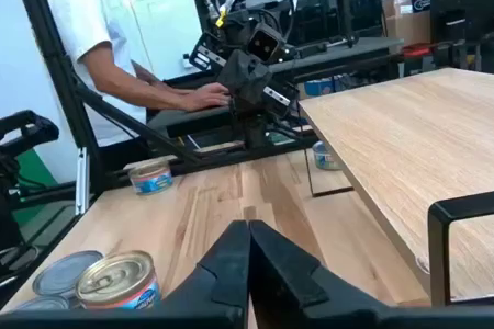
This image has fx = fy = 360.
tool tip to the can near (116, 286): 11.5 inches
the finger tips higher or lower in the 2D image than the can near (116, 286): higher
